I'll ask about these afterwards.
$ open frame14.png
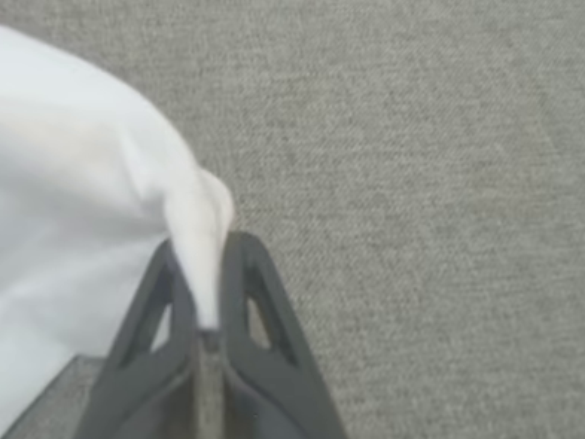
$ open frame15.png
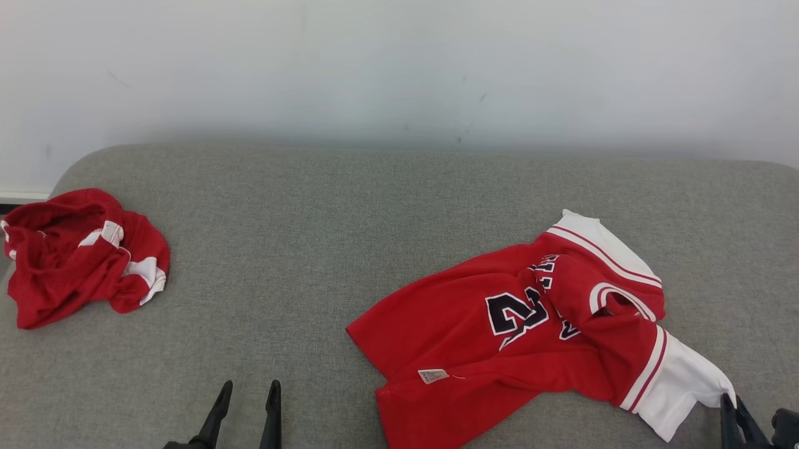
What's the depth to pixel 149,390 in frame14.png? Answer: about 7.7cm
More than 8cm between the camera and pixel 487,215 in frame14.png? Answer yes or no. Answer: yes
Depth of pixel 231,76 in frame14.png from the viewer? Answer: about 16.8cm
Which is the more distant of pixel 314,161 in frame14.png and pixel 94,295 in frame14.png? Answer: pixel 314,161 in frame14.png
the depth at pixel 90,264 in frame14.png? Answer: about 11.8cm
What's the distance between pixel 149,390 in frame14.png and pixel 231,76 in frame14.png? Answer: about 10.4cm
